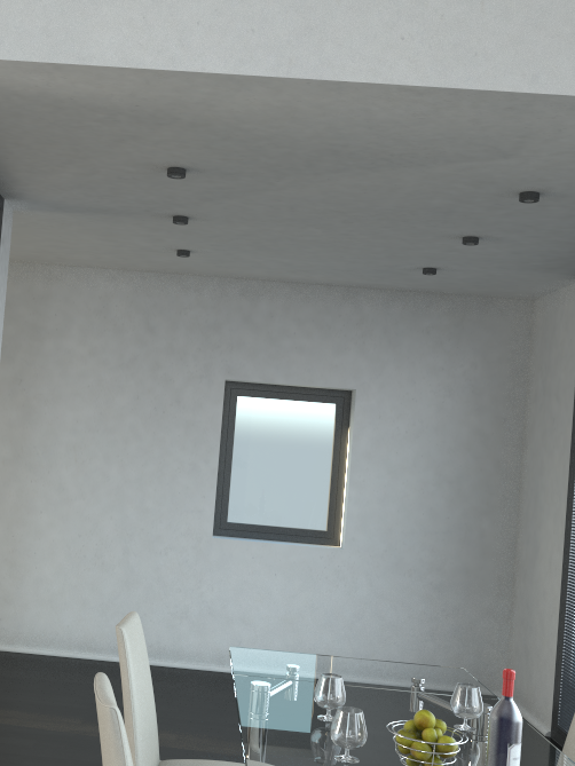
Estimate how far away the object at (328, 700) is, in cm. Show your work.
Edges: (329, 672), (329, 721)
Actual size ≈ 14.8 cm
Size in the image = 721 - 672 = 49 px
Focal length ≈ 1020 px
Distance from the camera = focal length × actual size / size in the image = 1020 × 14.8 / 49 = 308.1 cm
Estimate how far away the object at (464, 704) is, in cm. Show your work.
Edges: (464, 682), (468, 731)
Actual size ≈ 15.1 cm
Size in the image = √((468 - 464)² + (731 - 682)²) = 49 px
Distance from the camera = focal length × actual size / size in the image = 1020 × 15.1 / 49 = 314.3 cm
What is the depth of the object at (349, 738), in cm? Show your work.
Edges: (349, 706), (349, 763)
Actual size ≈ 15.2 cm
Size in the image = 763 - 706 = 57 px
Distance from the camera = focal length × actual size / size in the image = 1020 × 15.2 / 57 = 272.0 cm
